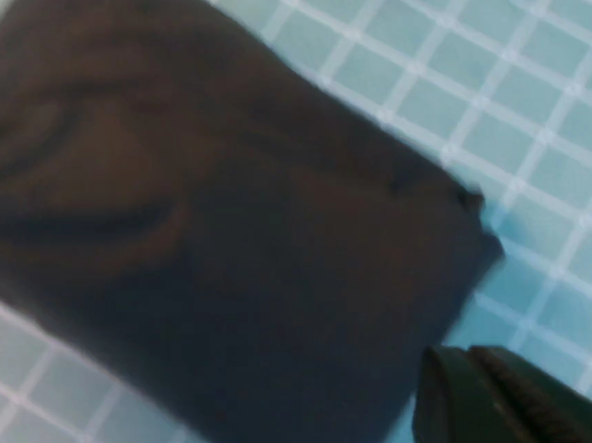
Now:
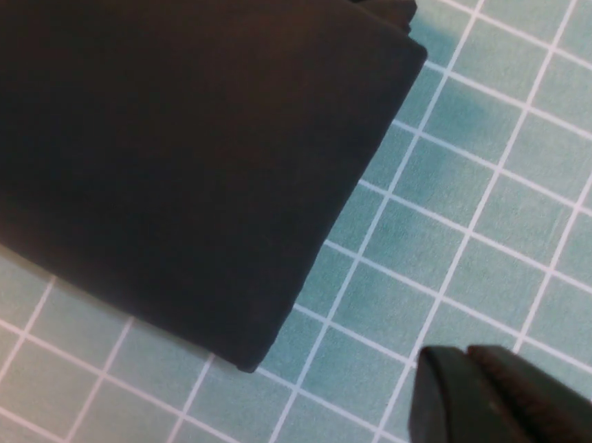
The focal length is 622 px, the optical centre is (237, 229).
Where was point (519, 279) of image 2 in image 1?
hidden
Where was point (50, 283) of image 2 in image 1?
[118, 400]
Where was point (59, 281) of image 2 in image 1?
[126, 399]
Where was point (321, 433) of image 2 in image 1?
out of view
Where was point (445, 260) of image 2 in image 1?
hidden
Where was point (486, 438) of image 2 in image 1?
on the gripper
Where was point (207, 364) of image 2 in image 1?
out of view
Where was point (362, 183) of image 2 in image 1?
hidden
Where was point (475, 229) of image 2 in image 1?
hidden
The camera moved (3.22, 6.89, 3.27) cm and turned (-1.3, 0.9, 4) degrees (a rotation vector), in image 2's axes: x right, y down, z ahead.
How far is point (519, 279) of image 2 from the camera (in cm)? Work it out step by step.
Match in image 1: hidden, so can't triangulate
Estimated depth ≈ 32.9 cm
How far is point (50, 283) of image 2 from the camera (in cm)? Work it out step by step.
Match in image 1: (118, 400)
Lens distortion: small
Without the rotation = (118, 400) rotated by (1.3, -0.9, -4) degrees = (120, 394)
Shift in y = 394 - 283 = 111 px
Pixels from centre = 394 - 229 = 165 px
Depth = (focal length × move down - pixels from centre × move ahead) / shift = (622 × 6.89 - 165 × 3.27) / 111 = (4285.58 - 539.55) / 111 = 3746.03 / 111 = 33.7 cm
